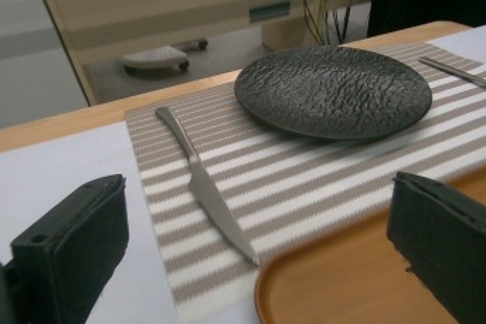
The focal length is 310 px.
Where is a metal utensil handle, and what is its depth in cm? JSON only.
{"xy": [163, 112], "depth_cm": 35.3}
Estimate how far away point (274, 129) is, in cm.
32.1
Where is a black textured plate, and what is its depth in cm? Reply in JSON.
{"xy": [328, 92], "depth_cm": 35.4}
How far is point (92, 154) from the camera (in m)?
0.31
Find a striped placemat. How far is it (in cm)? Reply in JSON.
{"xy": [301, 184], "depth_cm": 26.0}
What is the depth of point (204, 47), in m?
2.08
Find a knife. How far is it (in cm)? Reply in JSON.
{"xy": [203, 187], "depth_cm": 26.4}
